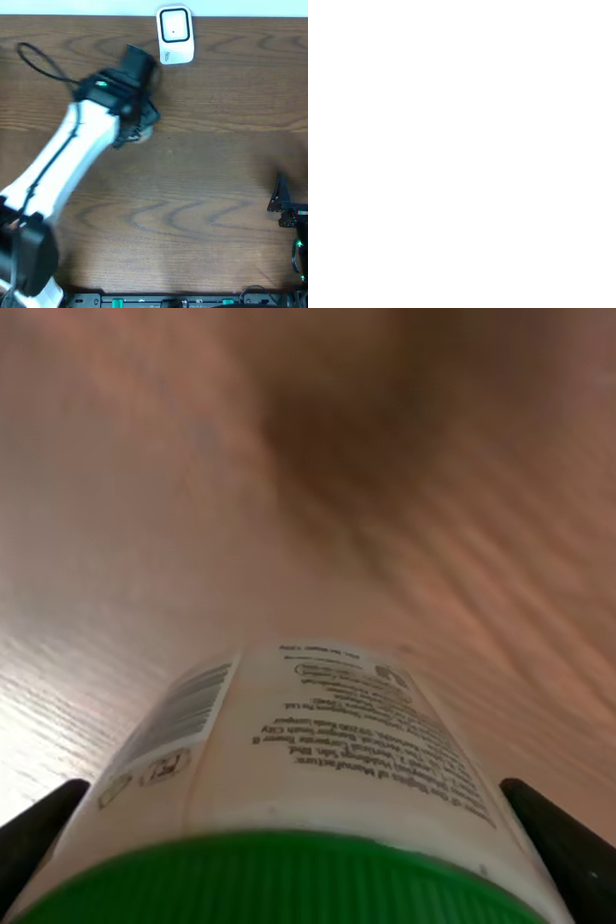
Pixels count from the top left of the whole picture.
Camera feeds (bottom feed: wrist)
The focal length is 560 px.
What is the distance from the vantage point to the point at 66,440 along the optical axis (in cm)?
19.1

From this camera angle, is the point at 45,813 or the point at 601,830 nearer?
the point at 45,813

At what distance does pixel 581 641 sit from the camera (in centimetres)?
26.3

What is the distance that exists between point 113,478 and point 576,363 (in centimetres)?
18.8

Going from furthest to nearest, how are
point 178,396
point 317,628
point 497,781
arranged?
1. point 497,781
2. point 317,628
3. point 178,396

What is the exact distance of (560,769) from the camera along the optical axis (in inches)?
11.02

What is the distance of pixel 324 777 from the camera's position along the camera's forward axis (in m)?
0.065

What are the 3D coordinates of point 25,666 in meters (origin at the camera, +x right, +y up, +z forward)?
(-0.109, -0.019, 0.207)

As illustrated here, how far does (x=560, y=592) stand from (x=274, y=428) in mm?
147

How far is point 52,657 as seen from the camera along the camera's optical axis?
0.209 m

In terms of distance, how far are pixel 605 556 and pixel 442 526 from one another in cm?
8.1

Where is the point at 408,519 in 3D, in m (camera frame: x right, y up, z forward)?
(0.040, 0.039, 0.228)

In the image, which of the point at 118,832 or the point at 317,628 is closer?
the point at 118,832

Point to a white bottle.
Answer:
(304, 755)

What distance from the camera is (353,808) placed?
62mm

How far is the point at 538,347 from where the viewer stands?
223 millimetres

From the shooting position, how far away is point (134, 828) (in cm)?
6.0

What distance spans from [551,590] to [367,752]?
20.9 cm
